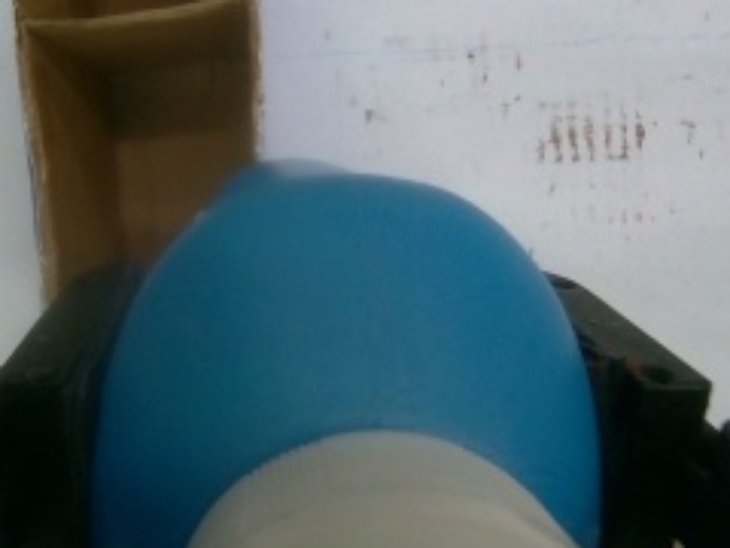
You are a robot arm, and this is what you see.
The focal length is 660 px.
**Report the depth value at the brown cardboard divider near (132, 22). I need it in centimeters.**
26.2 cm

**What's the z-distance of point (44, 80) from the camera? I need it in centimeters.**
26.8 cm

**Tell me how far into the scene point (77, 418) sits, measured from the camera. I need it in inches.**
2.8 in

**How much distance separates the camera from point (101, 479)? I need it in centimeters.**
7.2 cm

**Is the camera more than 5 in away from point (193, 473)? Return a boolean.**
false

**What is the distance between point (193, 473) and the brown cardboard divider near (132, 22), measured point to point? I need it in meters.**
0.245 m

